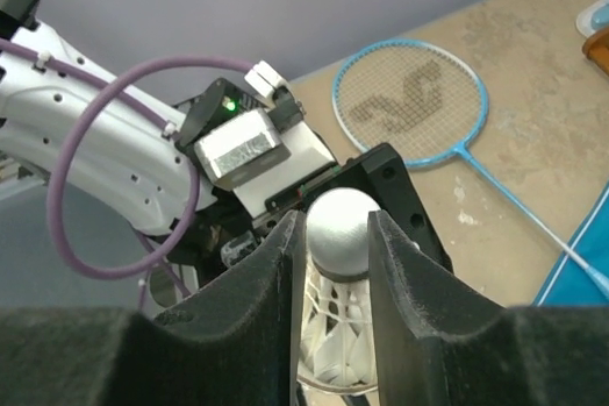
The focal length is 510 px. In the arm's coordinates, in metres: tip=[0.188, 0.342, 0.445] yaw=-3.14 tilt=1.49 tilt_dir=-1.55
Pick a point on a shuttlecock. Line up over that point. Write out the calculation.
Shuttlecock: pixel (337, 364)
Where the gripper would land: (338, 222)
Offset right in the picture ≈ -0.012 m
Offset up in the picture ≈ -0.031 m
Picture right, in the arm's axes = (cos(yaw), sin(yaw)) = (cos(-3.14), sin(-3.14)) = (-1.000, -0.002)
Picture up, in the arm's axes = (-sin(yaw), cos(yaw)) = (0.002, -1.000)
Move = offset right × picture right + offset up × picture up = -0.012 × (-1.000, -0.002) + (-0.031) × (0.002, -1.000) = (0.012, 0.031) m
Target = tip + move = (0.188, 0.342) + (0.012, 0.031) = (0.200, 0.373) m
Distance to move = √(0.012² + 0.031²) = 0.033 m
Already lined up (within 0.02 m)? 0.033 ≥ 0.02, so no
